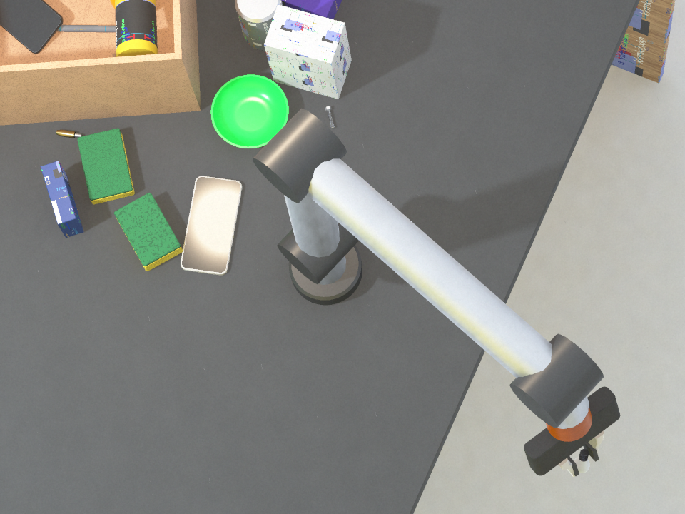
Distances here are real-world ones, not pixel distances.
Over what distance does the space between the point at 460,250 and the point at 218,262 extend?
0.345 m

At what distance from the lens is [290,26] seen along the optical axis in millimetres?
3583

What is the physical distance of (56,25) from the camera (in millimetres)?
3744

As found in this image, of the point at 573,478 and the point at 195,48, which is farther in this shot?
the point at 573,478

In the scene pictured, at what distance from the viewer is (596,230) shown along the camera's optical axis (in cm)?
445.3

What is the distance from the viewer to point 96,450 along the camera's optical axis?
359.5 centimetres

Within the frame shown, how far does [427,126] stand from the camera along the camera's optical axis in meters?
3.693

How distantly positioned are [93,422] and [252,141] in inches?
18.30

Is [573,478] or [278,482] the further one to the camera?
[573,478]

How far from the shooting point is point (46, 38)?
374.7 centimetres

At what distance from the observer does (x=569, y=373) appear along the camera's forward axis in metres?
3.093

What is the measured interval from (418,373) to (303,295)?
0.197 meters

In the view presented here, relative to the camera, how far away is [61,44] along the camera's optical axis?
148.05 inches

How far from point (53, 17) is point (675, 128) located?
1.262 metres

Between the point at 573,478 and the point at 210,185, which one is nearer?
the point at 210,185

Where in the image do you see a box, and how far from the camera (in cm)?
(62, 199), 362.5 cm

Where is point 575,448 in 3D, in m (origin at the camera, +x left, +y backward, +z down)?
(-0.296, -3.249, 0.243)

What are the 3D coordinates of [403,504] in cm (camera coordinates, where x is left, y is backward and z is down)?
(-8.5, -354.6, 34.3)
